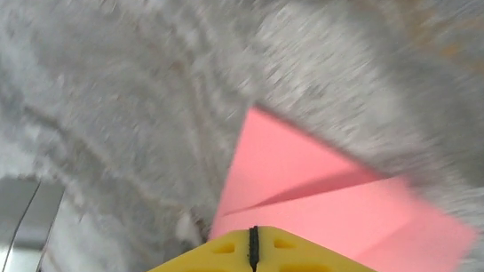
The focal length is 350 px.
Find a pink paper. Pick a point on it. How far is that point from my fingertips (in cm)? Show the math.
Where the fingertips would meet: at (253, 246), depth ~ 9.3 cm
Pink paper: at (321, 197), depth ~ 14.0 cm
Ahead = object depth - fingertip depth = 14.0 - 9.3 = 4.7 cm
Right of the fingertips ~ 2.8 cm
Down from the fingertips ~ -0.2 cm
Distance = sqrt(ahead**2 + right**2 + down**2) = sqrt(4.7**2 + 2.8**2 + (-0.2)**2) = 5.5 cm
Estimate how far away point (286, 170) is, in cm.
15.0
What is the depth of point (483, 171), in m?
0.105
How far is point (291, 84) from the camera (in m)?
0.146
